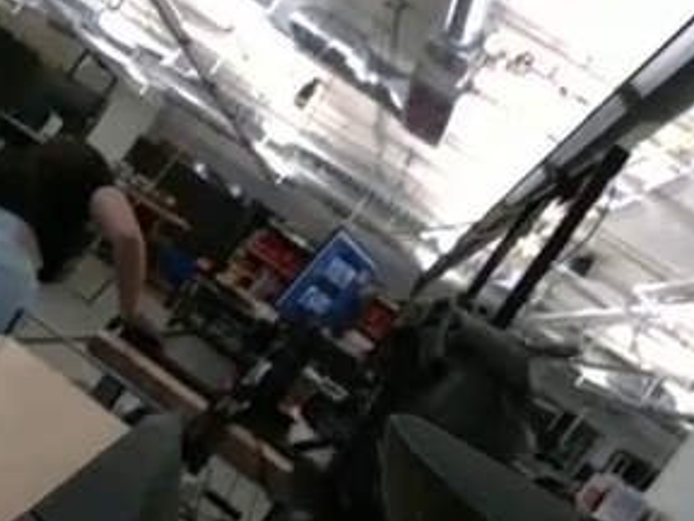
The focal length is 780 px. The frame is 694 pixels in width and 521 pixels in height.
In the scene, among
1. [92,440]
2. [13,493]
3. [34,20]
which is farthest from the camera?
[34,20]

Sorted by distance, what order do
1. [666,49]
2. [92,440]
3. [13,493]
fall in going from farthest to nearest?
[666,49] → [92,440] → [13,493]

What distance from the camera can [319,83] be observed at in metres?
4.875

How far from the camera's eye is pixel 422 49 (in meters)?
4.737

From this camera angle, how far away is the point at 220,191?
4708mm

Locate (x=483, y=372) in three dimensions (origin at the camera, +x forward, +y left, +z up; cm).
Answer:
(52.7, -8.7, -7.4)

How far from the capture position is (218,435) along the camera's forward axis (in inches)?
65.11

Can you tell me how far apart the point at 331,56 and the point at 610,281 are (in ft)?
6.944

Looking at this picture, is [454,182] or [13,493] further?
[454,182]

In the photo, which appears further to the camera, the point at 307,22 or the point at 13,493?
the point at 307,22

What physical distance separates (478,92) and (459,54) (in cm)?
42.9

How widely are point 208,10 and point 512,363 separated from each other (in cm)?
465.8

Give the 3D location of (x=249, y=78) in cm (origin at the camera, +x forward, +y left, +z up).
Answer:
(484.5, 61.2, 111.3)

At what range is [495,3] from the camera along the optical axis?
152.75 inches

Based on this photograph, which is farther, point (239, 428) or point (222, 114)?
point (222, 114)

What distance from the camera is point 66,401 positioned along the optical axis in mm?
665

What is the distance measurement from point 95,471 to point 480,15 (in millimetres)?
4087

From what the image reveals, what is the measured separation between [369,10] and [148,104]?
143.6cm

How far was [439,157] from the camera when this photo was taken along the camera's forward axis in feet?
16.051

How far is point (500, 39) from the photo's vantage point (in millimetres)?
4088

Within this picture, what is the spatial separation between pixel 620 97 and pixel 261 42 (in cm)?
273.0

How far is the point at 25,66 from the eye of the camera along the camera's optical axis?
4.631 m

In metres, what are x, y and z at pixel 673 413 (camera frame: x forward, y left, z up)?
(4.629, -1.796, -0.864)
